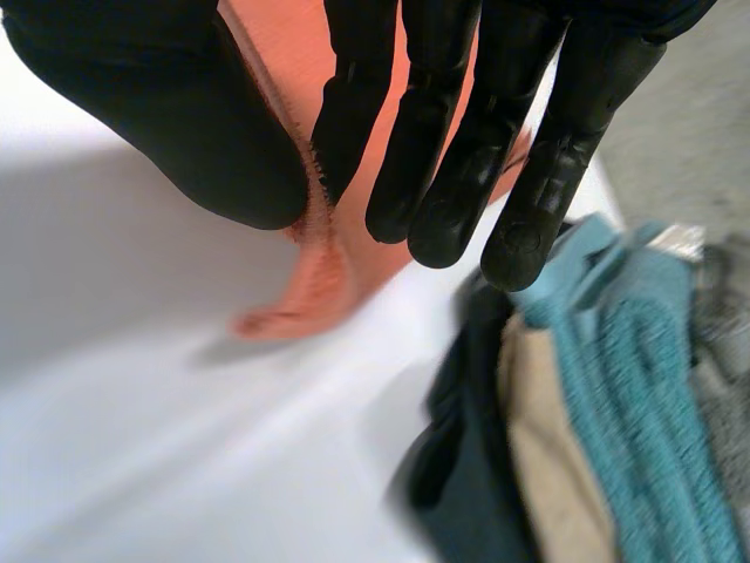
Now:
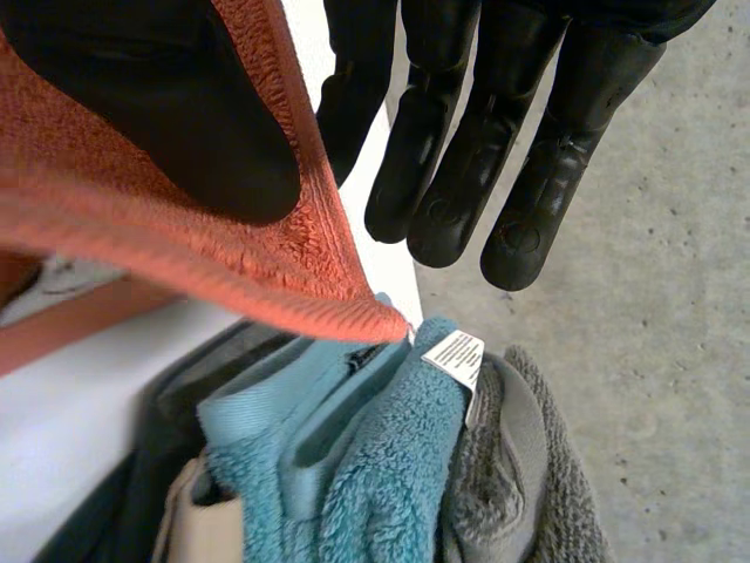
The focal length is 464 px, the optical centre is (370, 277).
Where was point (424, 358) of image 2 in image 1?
[648, 247]
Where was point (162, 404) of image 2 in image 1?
[477, 294]
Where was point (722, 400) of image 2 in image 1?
out of view
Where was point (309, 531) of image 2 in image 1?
[596, 348]
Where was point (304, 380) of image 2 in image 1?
[565, 268]
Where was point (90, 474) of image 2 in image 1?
[443, 342]
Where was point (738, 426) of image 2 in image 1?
out of view
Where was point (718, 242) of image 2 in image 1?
out of view
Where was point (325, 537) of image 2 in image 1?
[609, 346]
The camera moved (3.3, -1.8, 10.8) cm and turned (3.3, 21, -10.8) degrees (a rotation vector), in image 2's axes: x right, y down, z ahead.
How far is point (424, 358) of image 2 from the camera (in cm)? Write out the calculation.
Match in image 1: (648, 247)
Lens distortion: small
With the camera's turn undone = (648, 247) rotated by (-3.3, -21, 10.8) degrees = (450, 307)
Disparity in y = 307 - 358 = -51 px
Pixels from centre = 307 - 277 = 30 px
Depth = (focal length · move down - pixels from centre · move ahead) / disparity = (464 · (-1.8) - 30 · 10.8) / (-51) = (-835.2 - 324) / (-51) = -1159.2 / (-51) = 22.7 cm
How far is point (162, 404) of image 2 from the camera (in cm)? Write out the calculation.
Match in image 1: (477, 294)
Lens distortion: small
With the camera's turn undone = (477, 294) rotated by (-3.3, -21, 10.8) degrees = (298, 324)
Disparity in x = 298 - 162 = 136 px
Pixels from centre = 298 - 370 = -72 px
Depth = (focal length · move right - pixels from centre · move ahead) / disparity = (464 · 3.3 - (-72) · 10.8) / 136 = (1531.2 - (-777.6)) / 136 = 2308.8 / 136 = 17.0 cm
